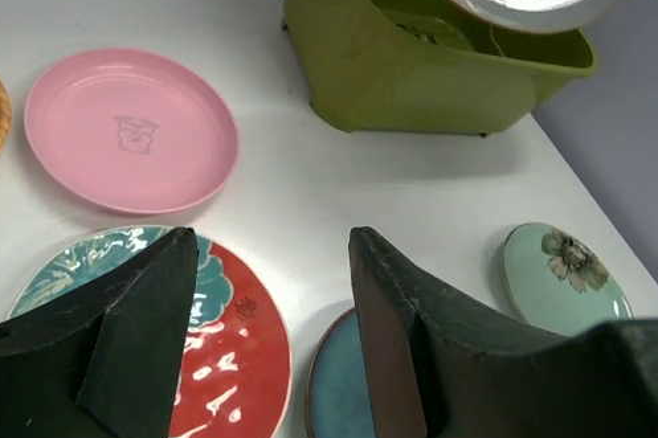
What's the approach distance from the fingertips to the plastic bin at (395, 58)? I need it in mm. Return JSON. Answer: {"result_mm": 330}
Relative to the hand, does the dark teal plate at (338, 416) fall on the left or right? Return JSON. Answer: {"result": "right"}
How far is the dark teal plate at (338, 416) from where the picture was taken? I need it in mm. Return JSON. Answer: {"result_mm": 420}
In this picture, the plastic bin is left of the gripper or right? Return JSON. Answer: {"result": "right"}
